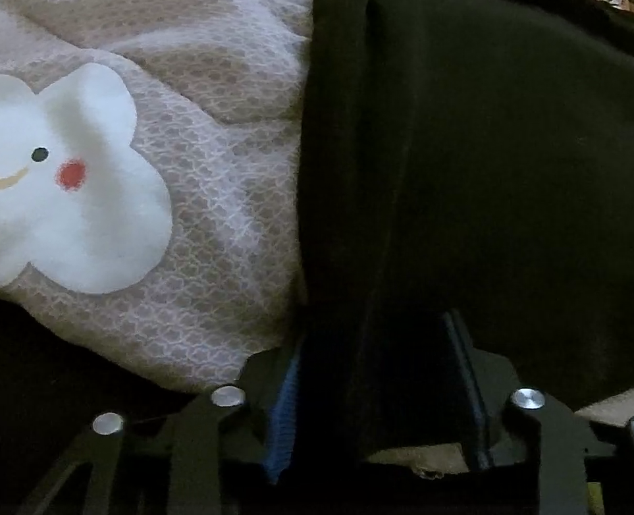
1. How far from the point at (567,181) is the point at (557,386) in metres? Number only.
0.081
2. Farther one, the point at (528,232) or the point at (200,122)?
point at (528,232)
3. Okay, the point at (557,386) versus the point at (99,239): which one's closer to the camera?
point at (99,239)
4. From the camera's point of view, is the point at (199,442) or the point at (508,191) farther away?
point at (508,191)
